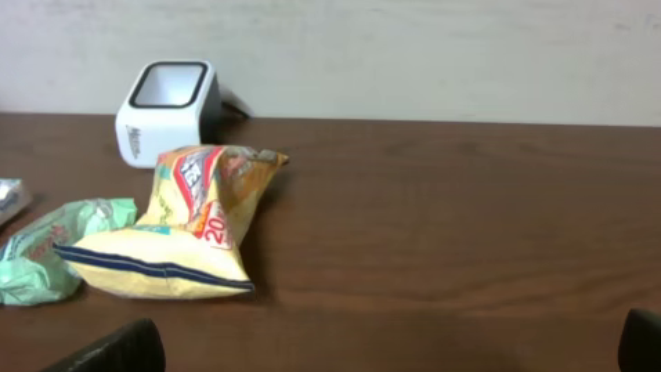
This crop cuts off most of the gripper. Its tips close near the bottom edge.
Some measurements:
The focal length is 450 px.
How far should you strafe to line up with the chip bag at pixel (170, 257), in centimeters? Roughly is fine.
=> left: 14 centimeters
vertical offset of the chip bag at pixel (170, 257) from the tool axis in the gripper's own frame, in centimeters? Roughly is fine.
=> down: 9 centimeters
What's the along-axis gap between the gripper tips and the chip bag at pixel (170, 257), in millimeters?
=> approximately 172 millimeters
